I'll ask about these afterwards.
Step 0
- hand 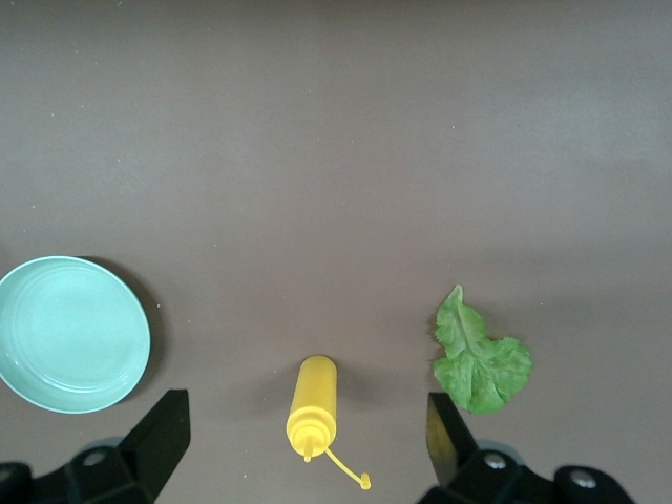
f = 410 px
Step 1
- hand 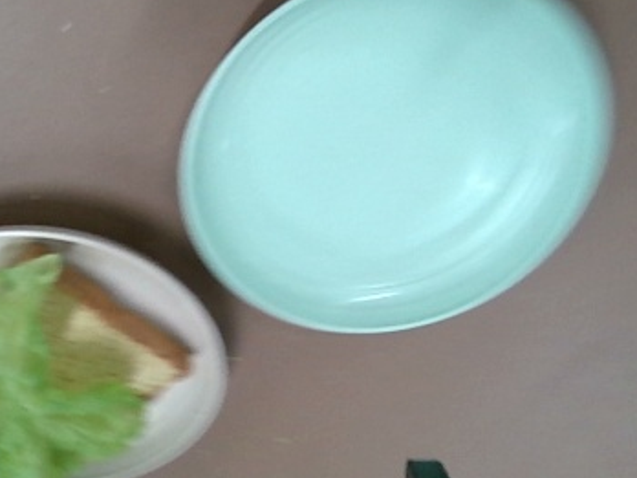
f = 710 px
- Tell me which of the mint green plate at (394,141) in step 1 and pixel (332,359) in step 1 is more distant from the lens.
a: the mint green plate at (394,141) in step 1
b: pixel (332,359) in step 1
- b
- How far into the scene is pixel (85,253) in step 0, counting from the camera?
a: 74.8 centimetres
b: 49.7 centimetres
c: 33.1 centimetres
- b
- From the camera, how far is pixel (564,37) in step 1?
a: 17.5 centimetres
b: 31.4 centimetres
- b
